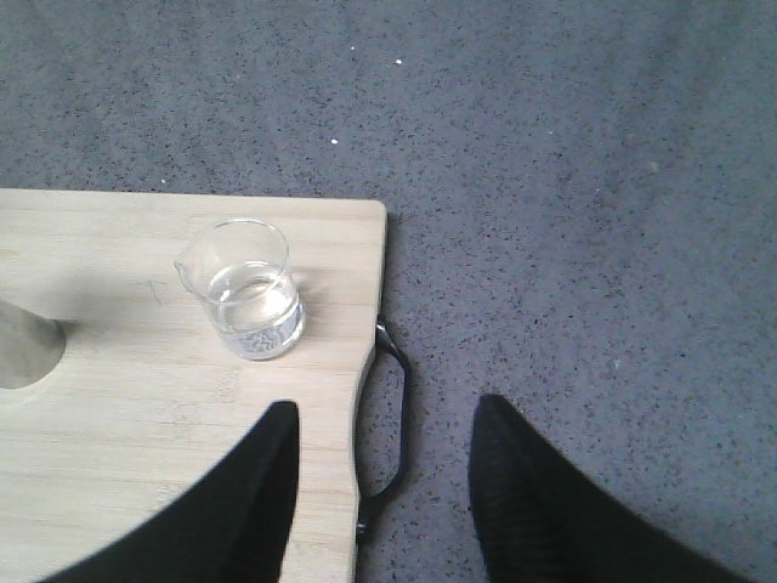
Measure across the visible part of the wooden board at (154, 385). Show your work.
Physical size ~ 16.6 cm
Edge pixels: (31, 385), (360, 387)
Size in the image = sqrt((360 - 31)**2 + (387 - 385)**2) = 329 px
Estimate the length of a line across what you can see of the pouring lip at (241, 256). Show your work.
Physical size ~ 5.0 cm
Edge pixels: (182, 282), (285, 239)
Size in the image = sqrt((285 - 182)**2 + (282 - 239)**2) = 112 px
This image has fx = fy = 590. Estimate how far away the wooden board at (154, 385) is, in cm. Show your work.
Distance from the camera = focal length * physical size / size in the image = 590 * 16.6 / 329 = 29.8 cm
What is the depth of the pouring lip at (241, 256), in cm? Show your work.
Distance from the camera = focal length * physical size / size in the image = 590 * 5.0 / 112 = 26.3 cm
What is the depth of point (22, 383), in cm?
30.0
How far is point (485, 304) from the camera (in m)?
0.342
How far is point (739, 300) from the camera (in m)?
0.338
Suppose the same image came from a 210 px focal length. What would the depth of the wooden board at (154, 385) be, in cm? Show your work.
Distance from the camera = focal length * physical size / size in the image = 210 * 16.6 / 329 = 10.6 cm
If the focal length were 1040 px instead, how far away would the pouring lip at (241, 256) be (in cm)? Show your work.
Distance from the camera = focal length * physical size / size in the image = 1040 * 5.0 / 112 = 46.4 cm
